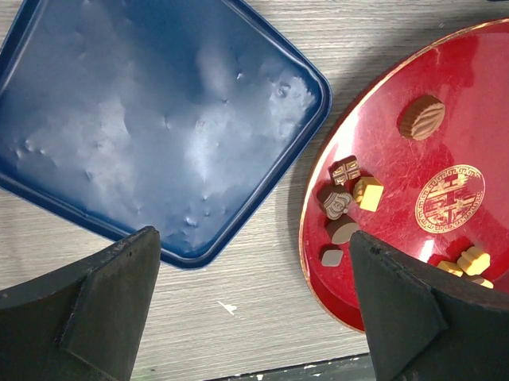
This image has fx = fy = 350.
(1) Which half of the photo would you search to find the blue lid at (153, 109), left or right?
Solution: left
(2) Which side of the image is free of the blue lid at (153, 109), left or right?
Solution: right
